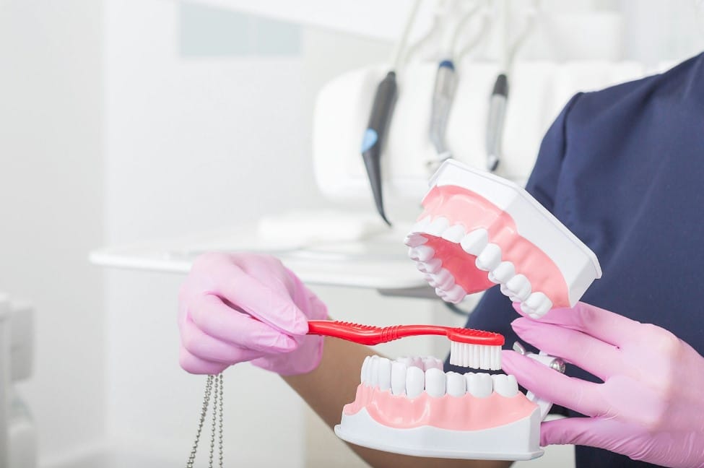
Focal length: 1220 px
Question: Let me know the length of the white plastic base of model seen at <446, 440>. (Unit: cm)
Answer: 12.4

